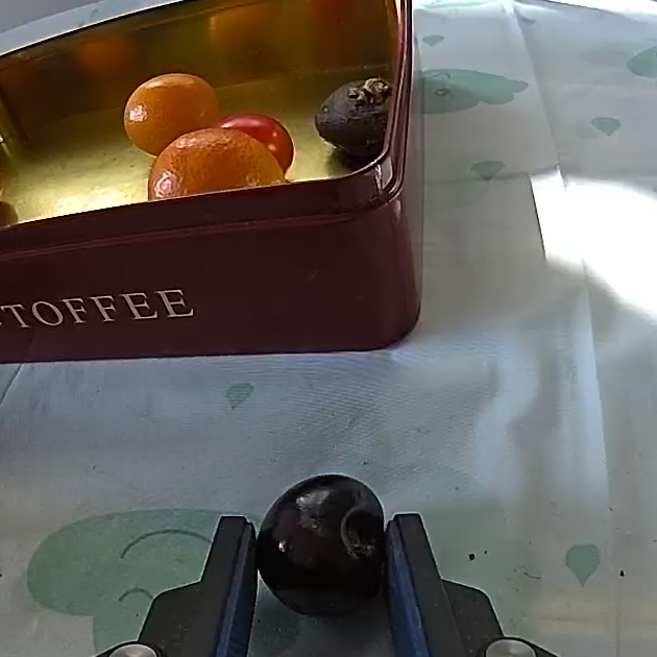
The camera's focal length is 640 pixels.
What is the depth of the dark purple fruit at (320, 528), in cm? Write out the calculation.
Physical span: about 2.6 cm
Endpoints: (320, 476), (320, 615)
Apparent span = 615 - 476 = 139 px
Depth = focal length * physical span / apparent span = 640 * 2.6 / 139 = 12.0 cm
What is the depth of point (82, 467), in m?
0.158
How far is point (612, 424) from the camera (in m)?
0.135
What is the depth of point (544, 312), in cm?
16.1
